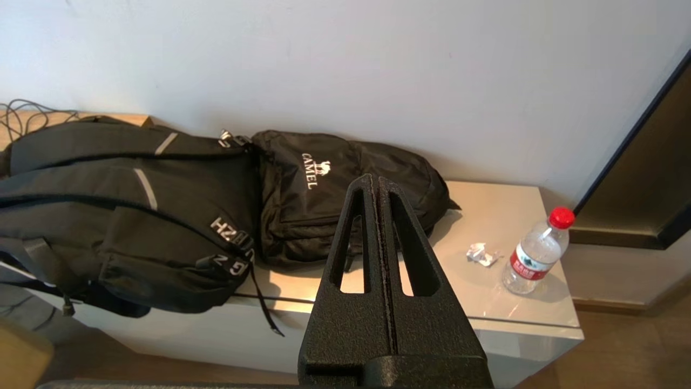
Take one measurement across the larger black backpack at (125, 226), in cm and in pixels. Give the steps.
True size: about 33.2 cm
Opposite edges: (116, 312), (137, 127)
Size in pixels = sqrt((137 - 116)^2 + (312 - 127)^2) = 186 px
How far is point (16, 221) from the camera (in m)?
0.495
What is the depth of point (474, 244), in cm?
69.0
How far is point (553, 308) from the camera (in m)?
0.628
